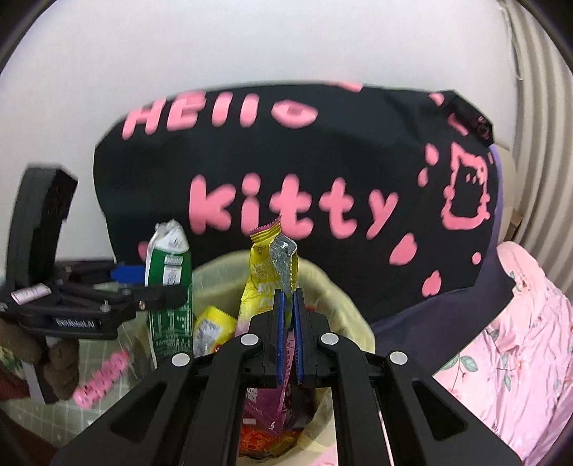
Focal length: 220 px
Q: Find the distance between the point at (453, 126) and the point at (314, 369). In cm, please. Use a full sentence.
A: The vector from the point at (453, 126) to the point at (314, 369) has a length of 61.6 centimeters.
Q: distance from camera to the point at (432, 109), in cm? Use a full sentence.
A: From where the picture was taken, the point at (432, 109) is about 31.0 centimeters away.
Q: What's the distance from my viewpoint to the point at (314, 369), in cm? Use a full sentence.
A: The point at (314, 369) lies at roughly 6.6 centimeters from the camera.
